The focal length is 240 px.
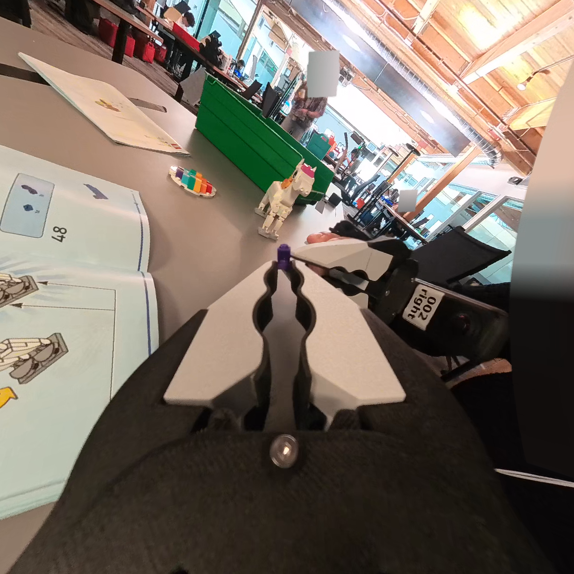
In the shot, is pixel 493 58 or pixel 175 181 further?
pixel 493 58

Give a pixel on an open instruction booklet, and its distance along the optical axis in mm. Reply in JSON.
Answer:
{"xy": [62, 279], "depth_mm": 131}

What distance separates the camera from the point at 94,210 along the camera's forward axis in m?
0.175

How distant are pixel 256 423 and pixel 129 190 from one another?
24.7 centimetres

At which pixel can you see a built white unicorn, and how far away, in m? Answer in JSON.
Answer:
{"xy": [284, 198], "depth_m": 0.340}

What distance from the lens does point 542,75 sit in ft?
11.927

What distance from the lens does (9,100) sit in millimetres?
232

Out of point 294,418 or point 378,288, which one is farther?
point 378,288

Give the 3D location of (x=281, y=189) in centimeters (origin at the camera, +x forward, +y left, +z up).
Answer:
(35.4, 0.8, 14.3)

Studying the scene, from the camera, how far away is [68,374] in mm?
108

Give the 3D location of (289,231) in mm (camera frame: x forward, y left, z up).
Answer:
(433, -5, 99)

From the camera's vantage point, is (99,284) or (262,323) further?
(99,284)

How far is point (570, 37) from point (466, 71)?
164.9 cm

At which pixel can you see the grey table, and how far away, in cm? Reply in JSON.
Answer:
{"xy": [198, 248], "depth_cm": 24.5}

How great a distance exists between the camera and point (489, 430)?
0.807ft

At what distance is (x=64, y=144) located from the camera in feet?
0.770

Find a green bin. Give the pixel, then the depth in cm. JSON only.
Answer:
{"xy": [254, 140], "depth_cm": 47.7}

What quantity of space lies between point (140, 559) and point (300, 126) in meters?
4.202

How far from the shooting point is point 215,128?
514 mm

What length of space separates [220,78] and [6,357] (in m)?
5.109

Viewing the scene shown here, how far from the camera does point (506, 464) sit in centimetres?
22.0
